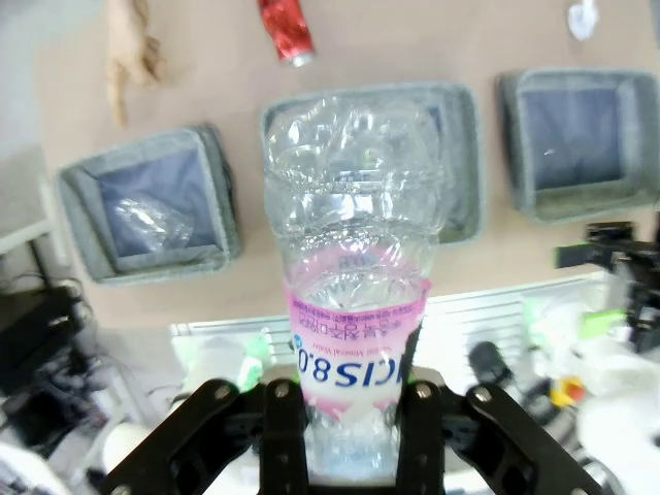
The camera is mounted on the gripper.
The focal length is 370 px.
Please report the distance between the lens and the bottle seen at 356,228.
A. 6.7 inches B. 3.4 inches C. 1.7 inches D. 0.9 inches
B
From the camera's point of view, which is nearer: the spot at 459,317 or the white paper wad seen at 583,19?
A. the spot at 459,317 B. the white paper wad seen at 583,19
B
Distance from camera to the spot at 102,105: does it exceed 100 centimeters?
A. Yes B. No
B
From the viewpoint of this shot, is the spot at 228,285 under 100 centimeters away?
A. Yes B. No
A
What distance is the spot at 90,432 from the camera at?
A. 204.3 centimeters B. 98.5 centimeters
A
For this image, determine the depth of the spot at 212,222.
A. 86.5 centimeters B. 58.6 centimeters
B
